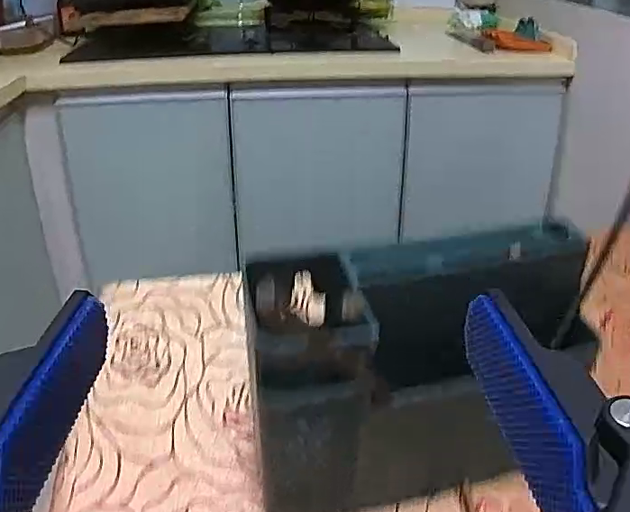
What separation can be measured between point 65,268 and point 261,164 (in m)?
0.539

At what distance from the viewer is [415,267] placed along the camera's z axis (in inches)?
11.77

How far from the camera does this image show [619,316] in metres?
0.502

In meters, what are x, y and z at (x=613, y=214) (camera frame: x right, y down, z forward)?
(0.603, -0.060, 1.008)

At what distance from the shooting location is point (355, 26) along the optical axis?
51.30 inches

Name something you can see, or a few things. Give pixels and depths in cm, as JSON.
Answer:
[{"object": "dark utensil holder", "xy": [319, 397], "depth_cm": 27.0}]

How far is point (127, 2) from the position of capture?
1.057 meters

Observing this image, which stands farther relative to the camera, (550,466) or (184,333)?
(184,333)

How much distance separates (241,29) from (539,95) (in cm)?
73.0

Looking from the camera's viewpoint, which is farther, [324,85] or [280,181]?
[280,181]

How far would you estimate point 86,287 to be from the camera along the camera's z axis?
1.250m

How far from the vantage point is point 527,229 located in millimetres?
332

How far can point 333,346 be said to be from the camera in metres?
0.250

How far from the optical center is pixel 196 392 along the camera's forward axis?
436 millimetres

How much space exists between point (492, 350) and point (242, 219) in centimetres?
111.2

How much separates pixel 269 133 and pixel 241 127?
60 mm

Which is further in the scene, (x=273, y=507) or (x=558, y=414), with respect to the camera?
(x=273, y=507)

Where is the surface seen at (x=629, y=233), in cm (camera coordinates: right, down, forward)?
(40.9, -1.3, 64.1)
